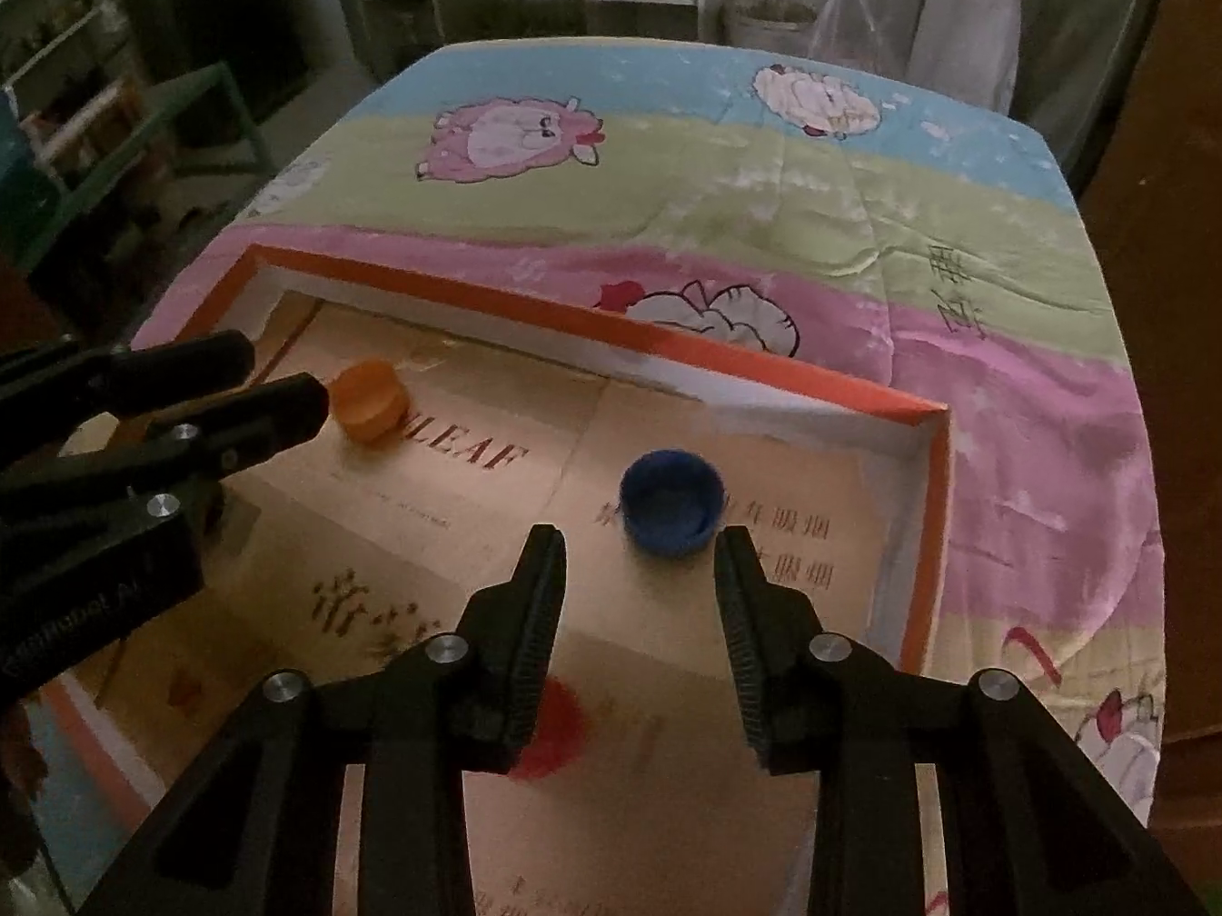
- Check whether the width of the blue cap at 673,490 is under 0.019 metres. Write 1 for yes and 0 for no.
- 0
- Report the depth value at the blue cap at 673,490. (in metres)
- about 0.162 metres
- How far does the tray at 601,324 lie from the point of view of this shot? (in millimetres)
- about 179 millimetres
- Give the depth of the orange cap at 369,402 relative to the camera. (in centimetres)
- about 18.5 centimetres
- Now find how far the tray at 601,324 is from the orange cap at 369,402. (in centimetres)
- about 8.9 centimetres
